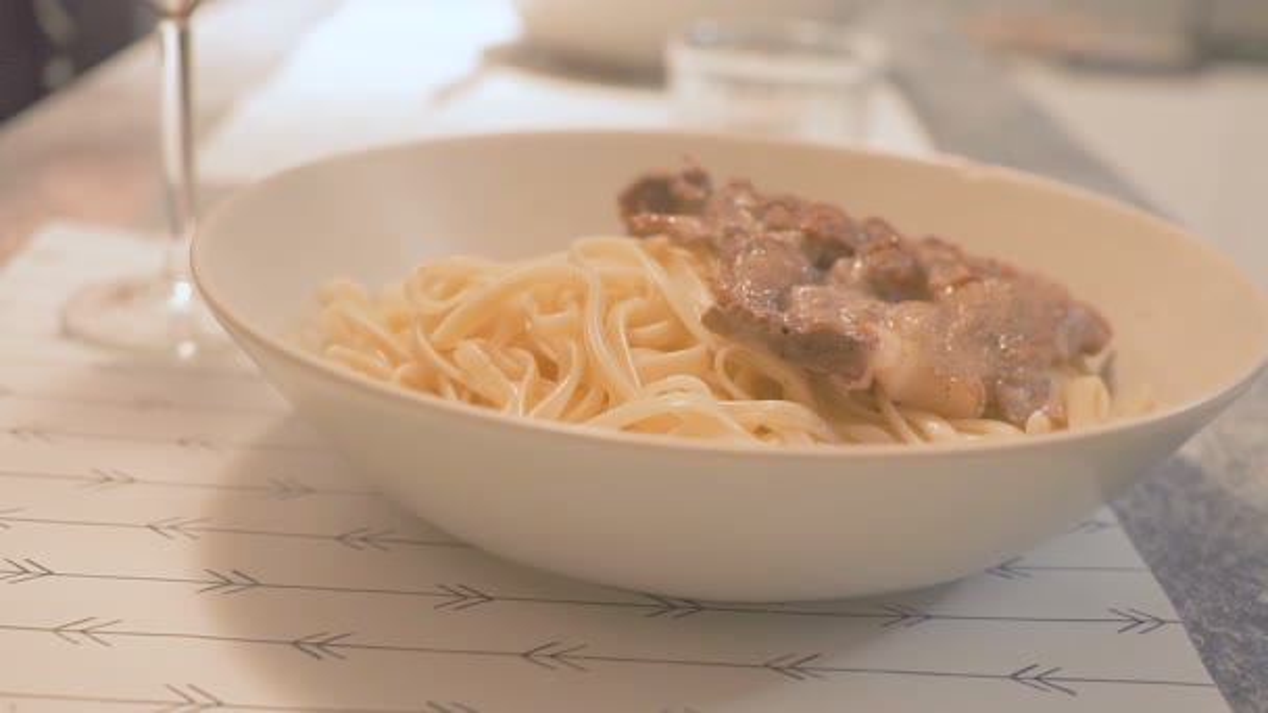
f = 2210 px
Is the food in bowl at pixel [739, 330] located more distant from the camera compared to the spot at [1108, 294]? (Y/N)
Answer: N
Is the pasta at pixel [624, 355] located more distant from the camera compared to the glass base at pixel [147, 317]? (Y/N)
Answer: N
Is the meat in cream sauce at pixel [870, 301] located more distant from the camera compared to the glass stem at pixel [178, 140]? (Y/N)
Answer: N
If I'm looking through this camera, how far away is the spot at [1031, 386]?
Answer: 451 mm
